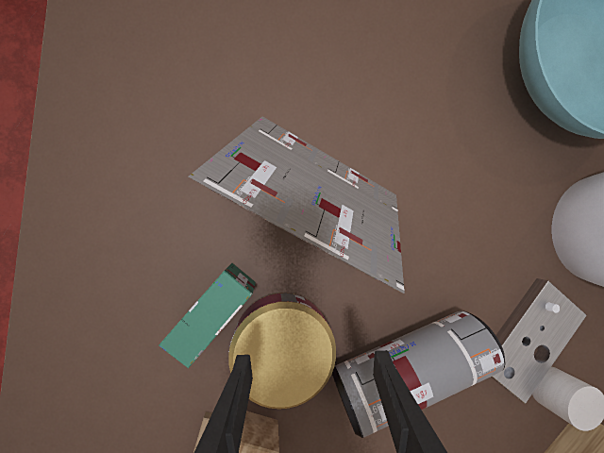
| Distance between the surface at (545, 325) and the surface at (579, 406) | 7.0 centimetres |
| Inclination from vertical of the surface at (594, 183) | 8° |
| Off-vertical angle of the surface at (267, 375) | 90° |
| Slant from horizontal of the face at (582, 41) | 0° |
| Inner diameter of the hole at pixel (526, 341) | 0.9 centimetres |
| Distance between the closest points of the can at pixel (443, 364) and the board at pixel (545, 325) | 1.8 centimetres |
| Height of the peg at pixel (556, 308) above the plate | 0.7 centimetres |
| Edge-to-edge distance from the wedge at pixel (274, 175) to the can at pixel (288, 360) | 4.5 centimetres |
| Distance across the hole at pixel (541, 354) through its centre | 1.8 centimetres |
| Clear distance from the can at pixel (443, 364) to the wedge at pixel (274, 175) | 6.5 centimetres |
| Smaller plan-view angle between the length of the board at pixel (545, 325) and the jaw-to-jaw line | 49° |
